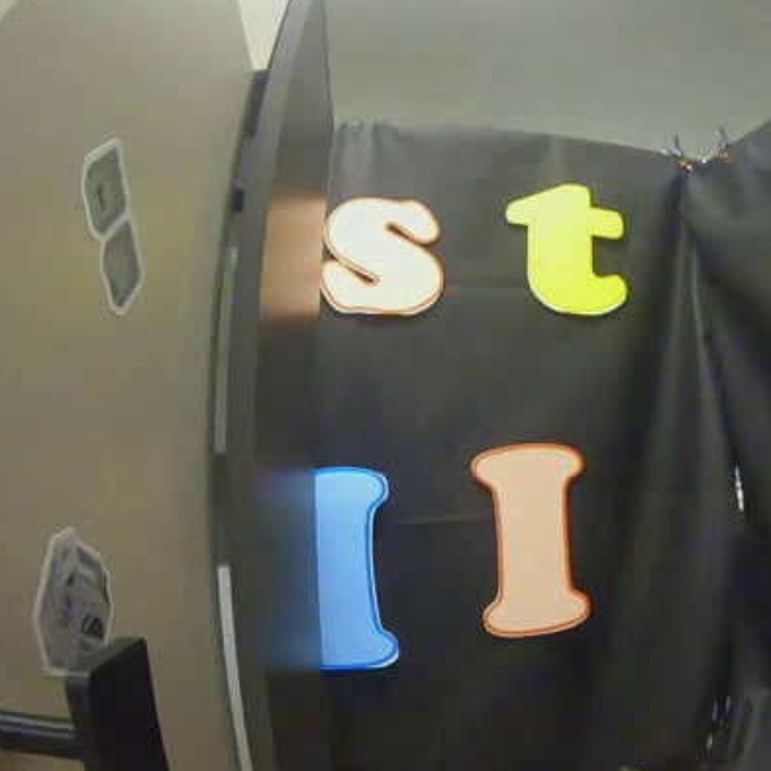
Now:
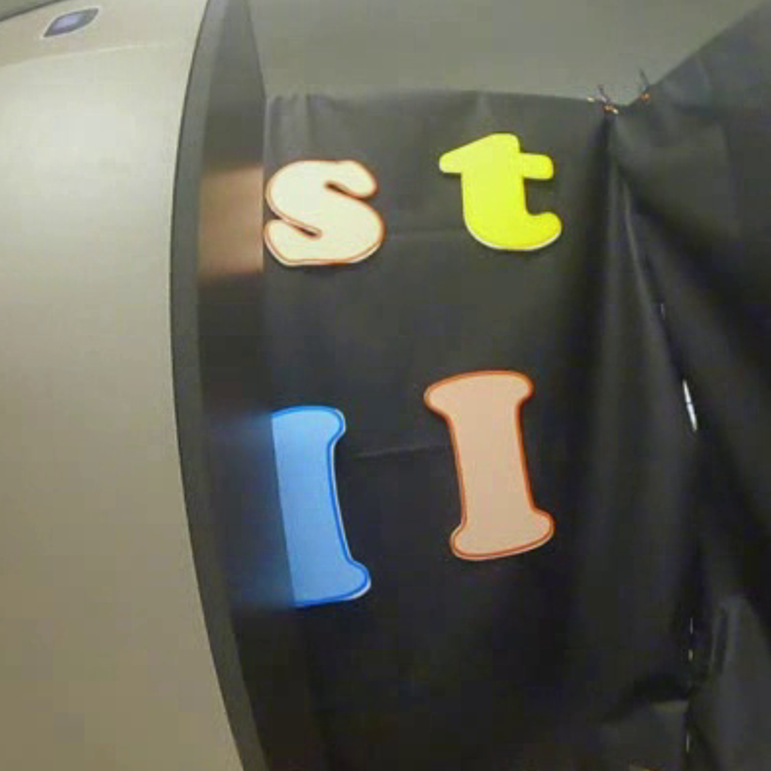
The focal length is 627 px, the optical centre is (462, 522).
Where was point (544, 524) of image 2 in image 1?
[580, 605]
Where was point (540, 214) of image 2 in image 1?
[606, 277]
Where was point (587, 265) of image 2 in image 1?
[649, 336]
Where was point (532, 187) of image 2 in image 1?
[600, 246]
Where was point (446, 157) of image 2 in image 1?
[513, 206]
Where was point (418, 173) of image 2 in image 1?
[484, 221]
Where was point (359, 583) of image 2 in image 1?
[388, 652]
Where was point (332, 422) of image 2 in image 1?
[375, 486]
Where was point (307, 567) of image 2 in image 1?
[336, 633]
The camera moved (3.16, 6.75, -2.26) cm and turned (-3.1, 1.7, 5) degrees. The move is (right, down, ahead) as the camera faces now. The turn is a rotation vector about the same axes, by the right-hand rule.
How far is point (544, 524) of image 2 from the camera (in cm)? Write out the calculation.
Same point in image 1: (580, 605)
Lens distortion: too large to triangulate
Estimated depth ≈ 97.0 cm
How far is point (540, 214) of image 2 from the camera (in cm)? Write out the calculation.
Same point in image 1: (606, 277)
Lens distortion: too large to triangulate
Estimated depth ≈ 93.1 cm
